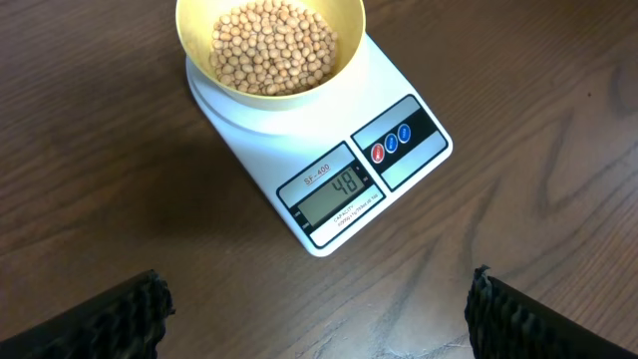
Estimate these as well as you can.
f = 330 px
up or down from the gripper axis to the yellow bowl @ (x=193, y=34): up
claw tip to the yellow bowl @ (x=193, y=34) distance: 18.5 centimeters
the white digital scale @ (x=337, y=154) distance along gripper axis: 16.1 centimeters
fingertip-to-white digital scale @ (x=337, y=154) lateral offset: 1.2 centimeters right
